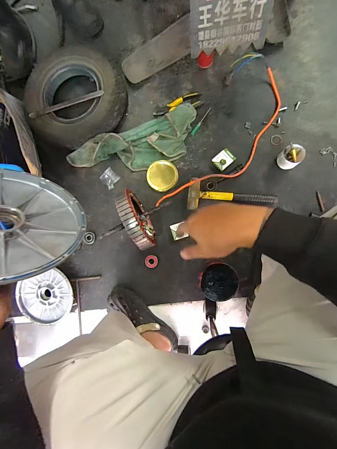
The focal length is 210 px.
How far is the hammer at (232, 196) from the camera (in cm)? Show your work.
Opposite edges: (187, 201), (277, 197)
Actual size across the line of sight ≈ 32.1 cm
Size in pixels = √((277 - 187)² + (201 - 197)²) = 90 px
Distance = focal length × actual size / size in pixels = 210 × 32.1 / 90 = 74.9 cm
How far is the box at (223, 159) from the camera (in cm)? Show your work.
Opposite edges: (215, 167), (231, 152)
Actual size across the line of sight ≈ 8.0 cm
Size in pixels = √((231 - 215)² + (167 - 152)²) = 22 px
Distance = focal length × actual size / size in pixels = 210 × 8.0 / 22 = 76.4 cm
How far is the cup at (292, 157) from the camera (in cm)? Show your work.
Opposite edges: (278, 167), (303, 146)
Actual size across the line of sight ≈ 11.1 cm
Size in pixels = √((303 - 278)² + (167 - 146)²) = 33 px
Distance = focal length × actual size / size in pixels = 210 × 11.1 / 33 = 70.6 cm
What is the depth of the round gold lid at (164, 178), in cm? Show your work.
Opposite edges: (146, 176), (178, 176)
Actual size across the line of sight ≈ 12.4 cm
Size in pixels = 178 - 146 = 32 px
Distance = focal length × actual size / size in pixels = 210 × 12.4 / 32 = 81.4 cm
